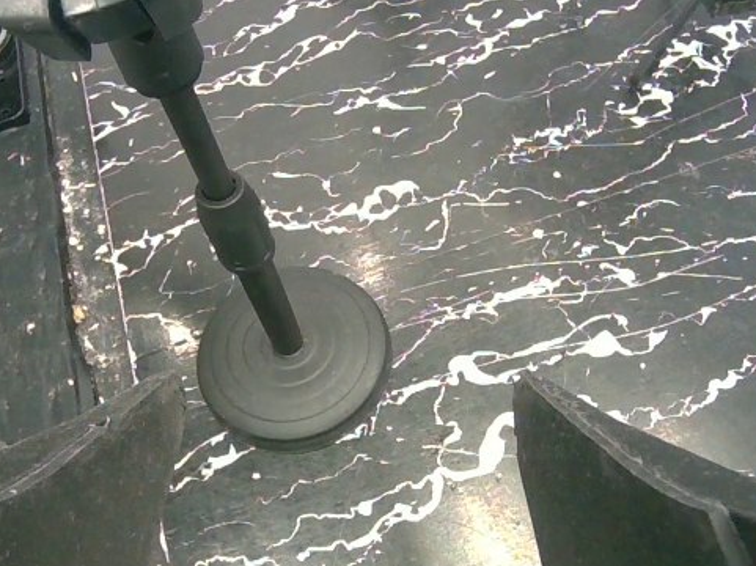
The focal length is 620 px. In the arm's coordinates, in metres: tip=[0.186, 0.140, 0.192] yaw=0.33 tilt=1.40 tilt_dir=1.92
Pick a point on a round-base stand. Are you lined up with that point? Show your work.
Round-base stand: pixel (293, 403)
Spot straight below the gripper: (381, 533)
Offset right in the image ≈ -0.045 m
Offset up in the image ≈ 0.065 m
Image right, in the arm's axes = (cos(yaw), sin(yaw)) = (cos(0.33), sin(0.33)) = (0.946, 0.324)
Image up, in the arm's axes = (-sin(yaw), cos(yaw)) = (-0.324, 0.946)
Move = offset right × image right + offset up × image up = -0.045 × (0.946, 0.324) + 0.065 × (-0.324, 0.946) = (-0.064, 0.047) m
New position = tip + move = (0.186, 0.140) + (-0.064, 0.047) = (0.122, 0.187) m
Length of the move = √((-0.064)² + 0.047²) = 0.079 m
Lined up (within 0.02 m)? 0.079 ≥ 0.02, so no
